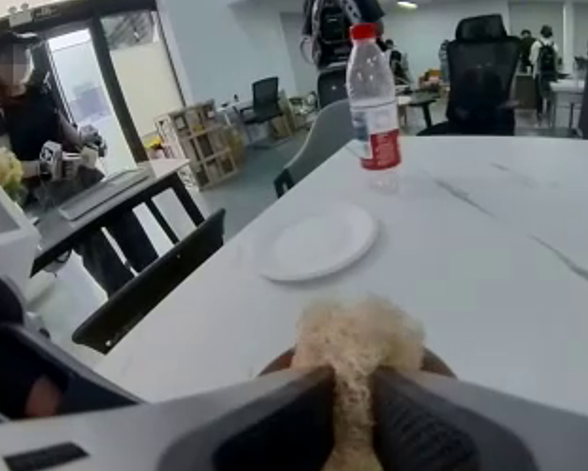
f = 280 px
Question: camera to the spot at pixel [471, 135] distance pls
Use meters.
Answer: 1.365

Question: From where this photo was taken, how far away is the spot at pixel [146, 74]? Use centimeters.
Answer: 362.3

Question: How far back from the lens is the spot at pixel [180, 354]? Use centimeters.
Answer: 24.9

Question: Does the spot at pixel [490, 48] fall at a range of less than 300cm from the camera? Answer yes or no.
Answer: yes

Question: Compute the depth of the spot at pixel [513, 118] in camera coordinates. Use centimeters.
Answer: 117.7

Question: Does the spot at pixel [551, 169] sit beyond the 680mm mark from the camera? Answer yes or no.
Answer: no

